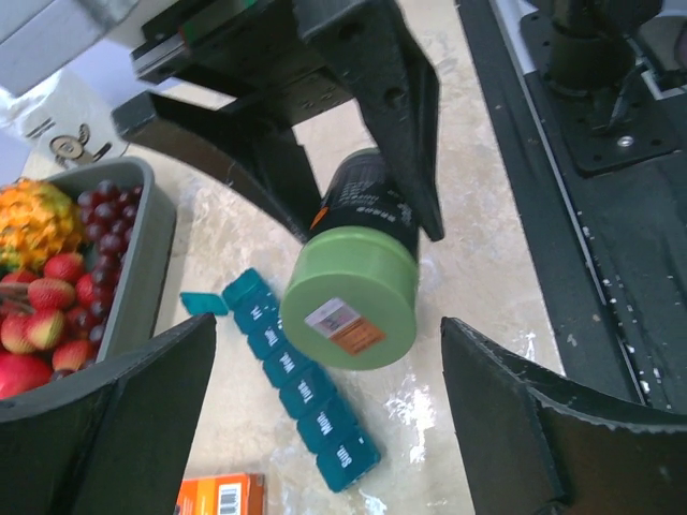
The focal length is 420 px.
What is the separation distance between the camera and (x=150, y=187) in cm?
42.8

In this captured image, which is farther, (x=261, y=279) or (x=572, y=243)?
(x=261, y=279)

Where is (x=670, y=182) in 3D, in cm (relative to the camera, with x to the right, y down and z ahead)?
(23.3, -5.7, 30.1)

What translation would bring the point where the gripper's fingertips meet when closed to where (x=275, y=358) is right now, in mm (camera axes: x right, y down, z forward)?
(-52, 54, 186)

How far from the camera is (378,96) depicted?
0.470 feet

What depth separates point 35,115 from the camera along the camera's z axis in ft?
1.643

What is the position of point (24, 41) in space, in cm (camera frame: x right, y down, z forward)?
(-6.9, -4.7, 8.8)

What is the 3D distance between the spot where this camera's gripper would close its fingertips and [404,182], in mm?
68

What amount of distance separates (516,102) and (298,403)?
0.331 m

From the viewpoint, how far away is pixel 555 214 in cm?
33.1

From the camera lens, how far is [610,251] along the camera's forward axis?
298 millimetres

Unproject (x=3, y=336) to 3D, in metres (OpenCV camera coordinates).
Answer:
(-0.336, 0.073, 0.401)

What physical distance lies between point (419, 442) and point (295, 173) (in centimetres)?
20.5

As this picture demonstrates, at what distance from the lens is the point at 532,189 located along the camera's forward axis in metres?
0.346

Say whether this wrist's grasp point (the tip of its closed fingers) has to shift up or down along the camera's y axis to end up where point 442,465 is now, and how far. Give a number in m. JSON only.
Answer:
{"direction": "down", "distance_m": 0.114}

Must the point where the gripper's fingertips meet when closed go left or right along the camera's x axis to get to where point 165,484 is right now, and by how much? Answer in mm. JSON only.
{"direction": "left", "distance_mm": 40}

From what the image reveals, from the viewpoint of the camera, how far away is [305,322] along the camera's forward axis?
151 mm

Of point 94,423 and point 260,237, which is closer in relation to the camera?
point 94,423

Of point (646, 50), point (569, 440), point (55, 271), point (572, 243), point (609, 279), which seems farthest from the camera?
point (55, 271)

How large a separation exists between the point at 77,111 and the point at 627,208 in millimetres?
617

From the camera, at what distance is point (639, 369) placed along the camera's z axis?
262 mm

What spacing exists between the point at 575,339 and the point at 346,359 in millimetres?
204

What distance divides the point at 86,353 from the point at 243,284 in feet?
0.585

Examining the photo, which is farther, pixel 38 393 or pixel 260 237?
pixel 260 237

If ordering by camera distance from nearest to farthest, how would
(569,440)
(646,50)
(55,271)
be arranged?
(569,440) → (646,50) → (55,271)

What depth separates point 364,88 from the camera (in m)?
0.140

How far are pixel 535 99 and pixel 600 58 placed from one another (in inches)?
2.61
